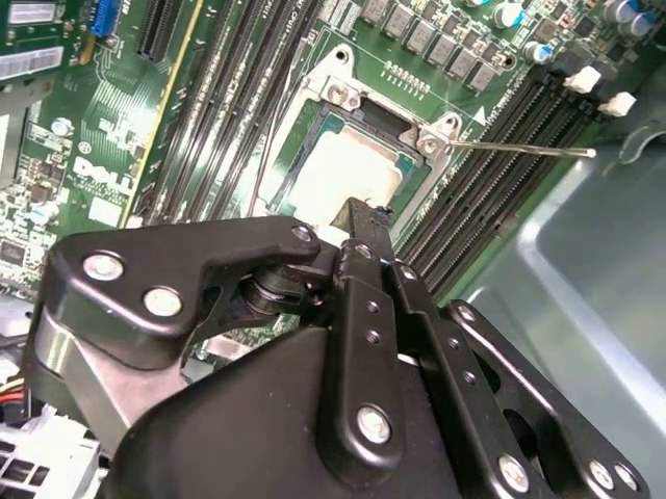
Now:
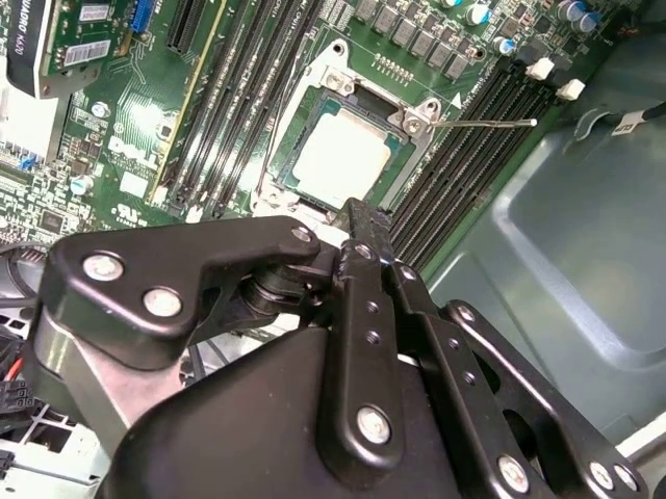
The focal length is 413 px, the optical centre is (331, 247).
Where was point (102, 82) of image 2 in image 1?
[62, 95]
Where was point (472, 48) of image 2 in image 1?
[500, 55]
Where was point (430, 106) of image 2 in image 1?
[449, 122]
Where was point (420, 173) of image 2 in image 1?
[436, 198]
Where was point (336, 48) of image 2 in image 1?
[339, 55]
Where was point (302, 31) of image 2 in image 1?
[298, 35]
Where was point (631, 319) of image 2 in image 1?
out of view
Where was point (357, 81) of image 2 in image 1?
[364, 94]
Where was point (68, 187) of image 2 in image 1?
[28, 215]
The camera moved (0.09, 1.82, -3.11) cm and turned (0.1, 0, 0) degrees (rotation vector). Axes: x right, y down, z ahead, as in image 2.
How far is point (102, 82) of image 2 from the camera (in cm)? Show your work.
In image 1: (62, 95)
Lens distortion: small
Corrected for the turn = (62, 95) rotated by (-0.1, 0, 0) degrees = (62, 96)
Shift in x = 62 - 102 = -40 px
Pixels from centre = 62 - 331 = -269 px
Depth = (focal length · move right - pixels from centre · move ahead) / shift = (413 · 0.09 - (-269) · (-3.11)) / (-40) = (37.17 - 836.59) / (-40) = -799.42 / (-40) = 20.0 cm
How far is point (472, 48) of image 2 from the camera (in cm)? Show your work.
In image 1: (500, 55)
Lens distortion: small
Corrected for the turn = (500, 55) rotated by (-0.1, 0, 0) degrees = (500, 56)
Shift in x = 500 - 472 = 28 px
Pixels from centre = 500 - 331 = 169 px
Depth = (focal length · move right - pixels from centre · move ahead) / shift = (413 · 0.09 - 169 · (-3.11)) / 28 = (37.17 - (-525.59)) / 28 = 562.76 / 28 = 20.1 cm
